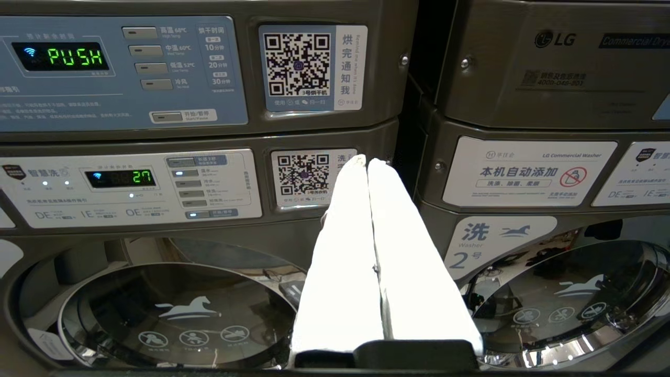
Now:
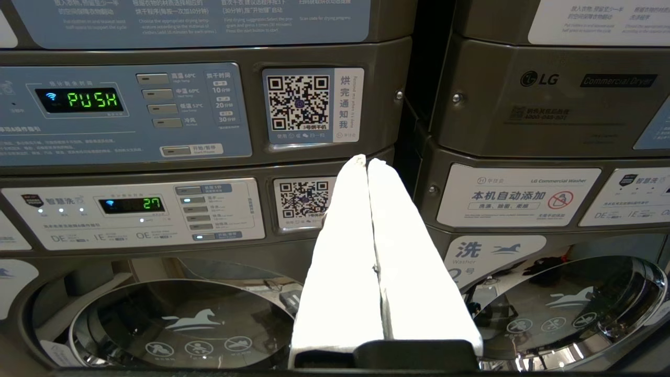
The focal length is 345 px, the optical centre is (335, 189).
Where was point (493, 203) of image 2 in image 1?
[503, 181]
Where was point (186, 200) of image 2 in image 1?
[178, 173]
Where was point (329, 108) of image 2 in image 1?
[330, 71]
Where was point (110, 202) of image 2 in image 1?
[97, 174]
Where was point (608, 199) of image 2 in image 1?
[623, 176]
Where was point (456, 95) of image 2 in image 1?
[465, 60]
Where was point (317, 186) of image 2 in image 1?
[318, 159]
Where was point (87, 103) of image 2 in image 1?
[69, 61]
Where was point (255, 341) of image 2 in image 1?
[253, 331]
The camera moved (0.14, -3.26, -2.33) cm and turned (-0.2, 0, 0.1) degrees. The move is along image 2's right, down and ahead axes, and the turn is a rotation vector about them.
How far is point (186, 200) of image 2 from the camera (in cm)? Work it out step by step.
Match in image 1: (178, 173)
Lens distortion: small
Without the rotation = (178, 173) rotated by (0.2, 0, -0.1) degrees = (178, 172)
Parallax in y = 172 − 200 = -28 px
Pixels from centre = 172 − 189 = -17 px
Depth = (focal length × move down − pixels from centre × move ahead) ÷ parallax = (345 × (-3.26) − (-17) × (-2.33)) ÷ (-28) = (-1124.7 − 39.61) ÷ (-28) = -1164.31 ÷ (-28) = 41.6 cm
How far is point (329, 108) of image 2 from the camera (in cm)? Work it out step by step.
Match in image 1: (330, 71)
Lens distortion: small
Without the rotation = (330, 71) rotated by (0.2, 0, -0.1) degrees = (330, 70)
Parallax in y = 70 − 108 = -38 px
Pixels from centre = 70 − 189 = -119 px
Depth = (focal length × move down − pixels from centre × move ahead) ÷ parallax = (345 × (-3.26) − (-119) × (-2.33)) ÷ (-38) = (-1124.7 − 277.27) ÷ (-38) = -1401.97 ÷ (-38) = 36.9 cm
